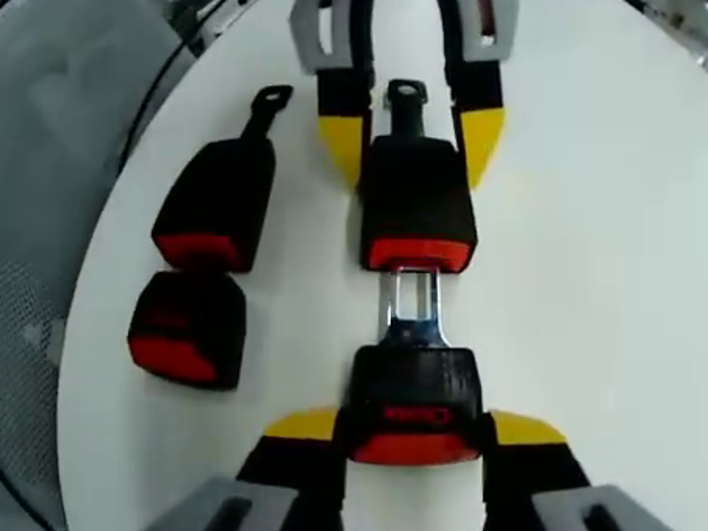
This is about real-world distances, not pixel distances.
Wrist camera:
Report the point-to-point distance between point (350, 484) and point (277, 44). about 0.354 m
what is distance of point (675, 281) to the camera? about 0.146 m
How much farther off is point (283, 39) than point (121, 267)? about 0.111 m
